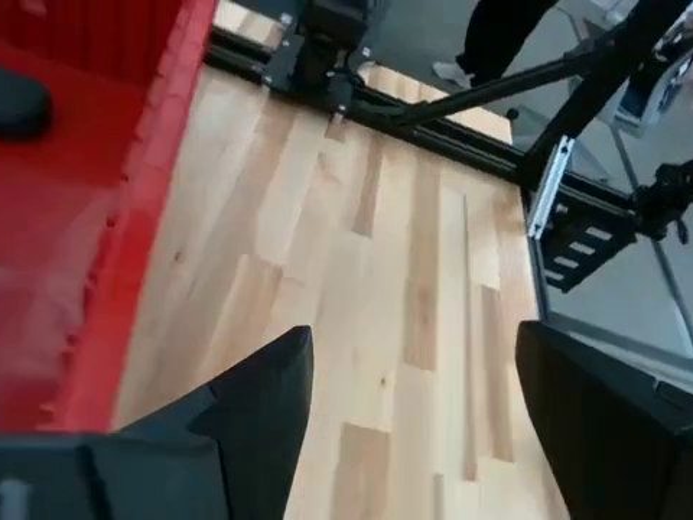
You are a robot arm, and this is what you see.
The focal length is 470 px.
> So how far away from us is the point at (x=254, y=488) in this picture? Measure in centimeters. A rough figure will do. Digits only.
7
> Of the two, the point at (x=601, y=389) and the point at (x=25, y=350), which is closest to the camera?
point at (x=601, y=389)
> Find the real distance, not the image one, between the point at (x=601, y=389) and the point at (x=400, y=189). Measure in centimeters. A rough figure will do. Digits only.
59
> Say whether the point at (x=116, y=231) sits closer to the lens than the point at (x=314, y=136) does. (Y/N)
Y
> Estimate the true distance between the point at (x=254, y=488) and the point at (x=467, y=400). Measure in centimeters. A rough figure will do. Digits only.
45
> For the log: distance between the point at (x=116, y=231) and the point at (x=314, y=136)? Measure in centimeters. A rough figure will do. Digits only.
45
